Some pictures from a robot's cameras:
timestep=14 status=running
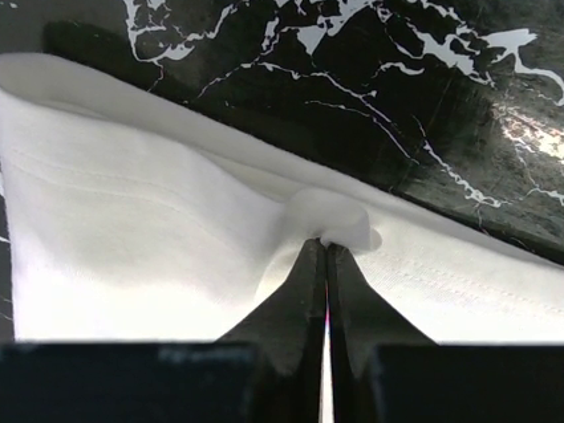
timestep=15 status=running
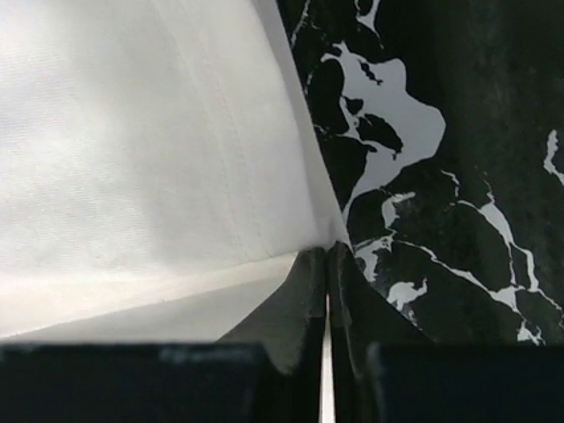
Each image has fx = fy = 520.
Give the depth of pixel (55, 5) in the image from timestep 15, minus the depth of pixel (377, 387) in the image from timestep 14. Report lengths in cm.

8.8cm

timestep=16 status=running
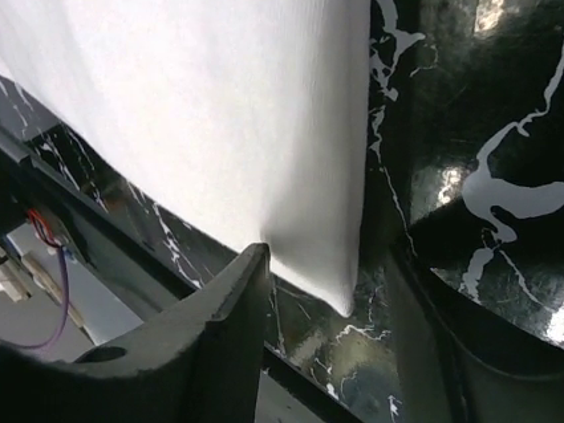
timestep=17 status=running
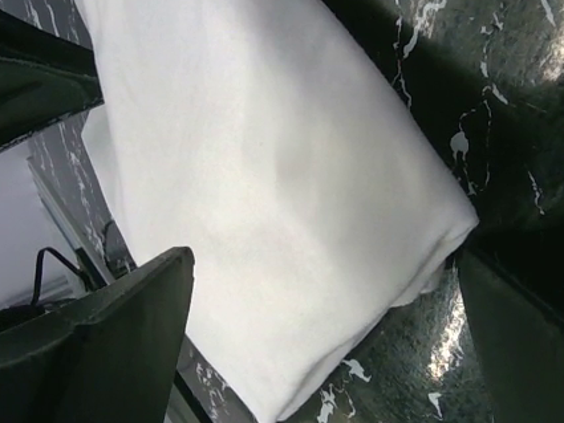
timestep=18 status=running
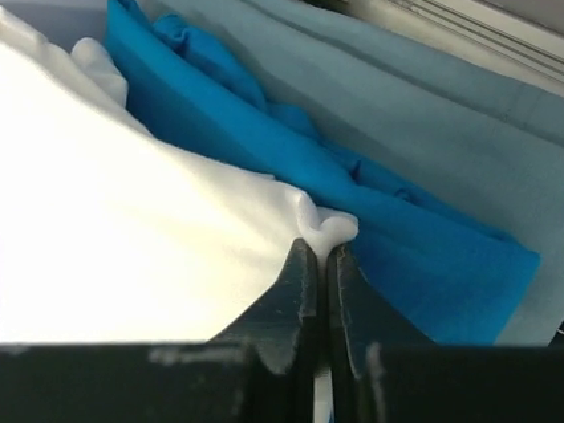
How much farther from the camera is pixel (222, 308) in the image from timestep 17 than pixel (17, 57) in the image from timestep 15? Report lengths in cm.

11.5cm

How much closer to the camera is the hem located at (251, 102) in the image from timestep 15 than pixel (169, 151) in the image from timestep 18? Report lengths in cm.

3.8cm

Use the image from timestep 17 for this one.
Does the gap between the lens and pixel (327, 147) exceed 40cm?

Nope

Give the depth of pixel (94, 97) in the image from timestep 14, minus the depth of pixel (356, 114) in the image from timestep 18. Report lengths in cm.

-3.8cm

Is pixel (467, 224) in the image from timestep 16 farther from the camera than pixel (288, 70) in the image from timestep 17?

Nope

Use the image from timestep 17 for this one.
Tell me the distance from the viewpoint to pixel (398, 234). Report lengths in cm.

13.5cm

